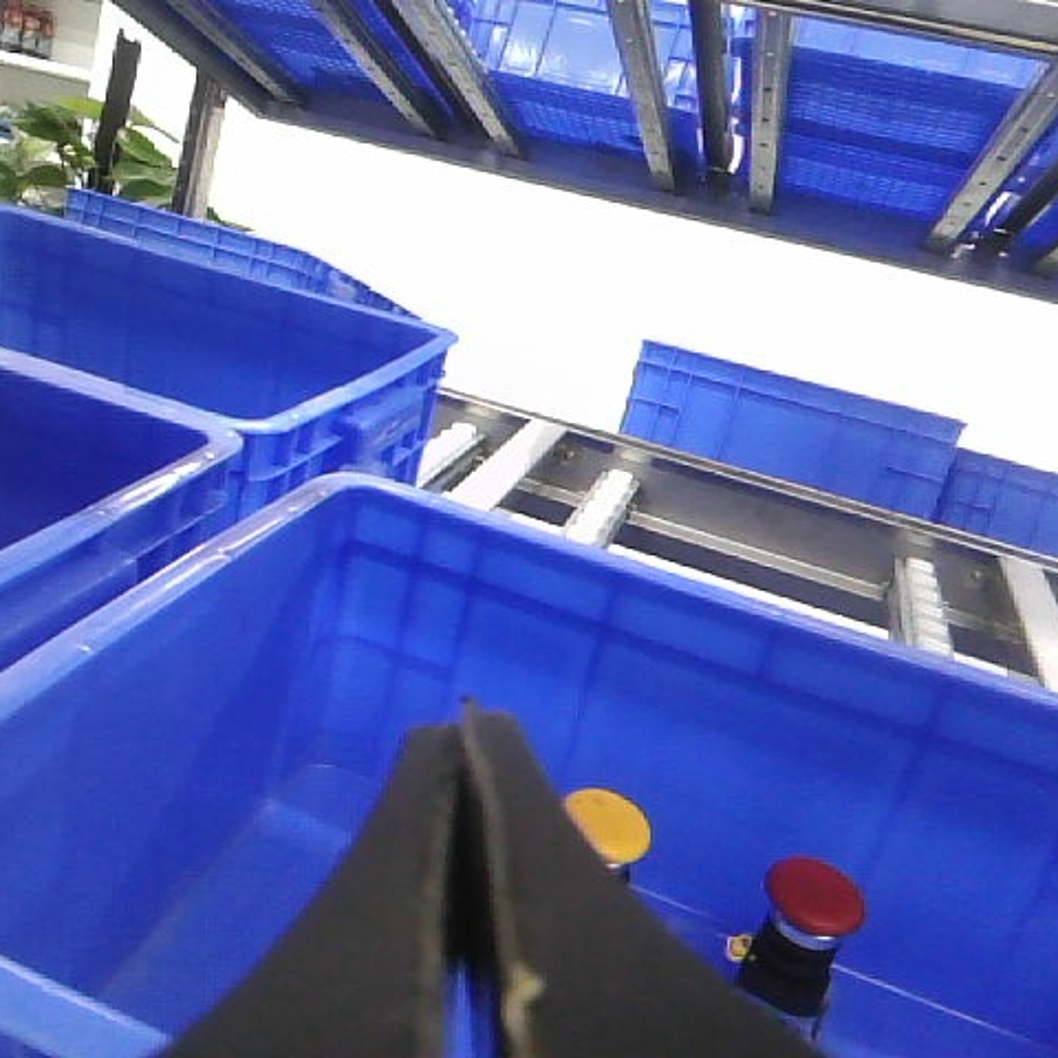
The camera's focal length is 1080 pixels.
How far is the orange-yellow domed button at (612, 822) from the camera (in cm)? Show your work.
Actual size ≈ 3.4 cm
Edge pixels: (586, 789), (641, 859)
Apparent size = sqrt((641 - 586)^2 + (859 - 789)^2) = 89 px
Distance from the camera = focal length * actual size / apparent size = 1080 * 3.4 / 89 = 41.3 cm
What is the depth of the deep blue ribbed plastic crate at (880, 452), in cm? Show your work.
Actual size ≈ 35.5 cm
Edge pixels: (630, 389), (946, 470)
Apparent size = sqrt((946 - 630)^2 + (470 - 389)^2) = 326 px
Distance from the camera = focal length * actual size / apparent size = 1080 * 35.5 / 326 = 117.6 cm
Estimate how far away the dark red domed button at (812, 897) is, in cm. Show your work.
Actual size ≈ 3.5 cm
Edge pixels: (770, 897), (860, 897)
Apparent size = 860 - 770 = 90 px
Distance from the camera = focal length * actual size / apparent size = 1080 * 3.5 / 90 = 42.0 cm
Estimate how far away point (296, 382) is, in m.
0.818
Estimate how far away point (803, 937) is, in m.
0.405
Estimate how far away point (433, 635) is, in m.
0.495
